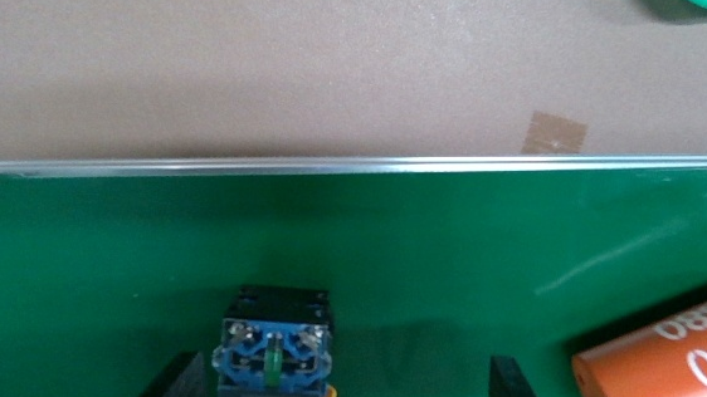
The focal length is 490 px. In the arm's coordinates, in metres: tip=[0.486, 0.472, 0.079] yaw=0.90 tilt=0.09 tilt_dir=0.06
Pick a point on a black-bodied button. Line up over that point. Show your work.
Black-bodied button: at (276, 372)
Where the gripper would land: (350, 343)
Offset right in the picture ≈ -0.023 m
Offset up in the picture ≈ 0.006 m (measured parallel to the ground, though from here the point appears below the landing spot)
Picture right, in the arm's axes = (cos(yaw), sin(yaw)) = (cos(0.90), sin(0.90)) = (0.622, 0.783)
Picture up, in the arm's axes = (-sin(yaw), cos(yaw)) = (-0.783, 0.622)
Move = offset right × picture right + offset up × picture up = -0.023 × (0.622, 0.783) + 0.006 × (-0.783, 0.622) = (-0.019, -0.014) m
Target = tip + move = (0.486, 0.472) + (-0.019, -0.014) = (0.467, 0.458) m
Distance to move = √((-0.019)² + (-0.014)²) = 0.024 m
Lined up before moving (within 0.02 m)? 0.024 ≥ 0.02, so no
